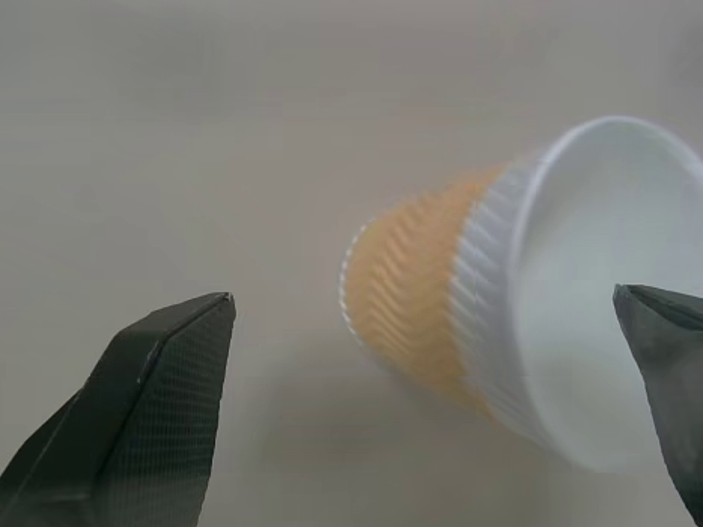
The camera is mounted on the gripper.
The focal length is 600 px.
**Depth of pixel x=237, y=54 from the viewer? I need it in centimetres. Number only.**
18.1

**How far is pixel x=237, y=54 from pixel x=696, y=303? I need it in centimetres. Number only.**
14.6

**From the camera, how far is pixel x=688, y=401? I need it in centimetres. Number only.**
7.9

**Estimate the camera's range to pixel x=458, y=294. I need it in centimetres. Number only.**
12.7

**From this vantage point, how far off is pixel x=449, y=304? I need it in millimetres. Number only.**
130

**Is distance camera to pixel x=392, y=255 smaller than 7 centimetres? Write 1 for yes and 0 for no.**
0

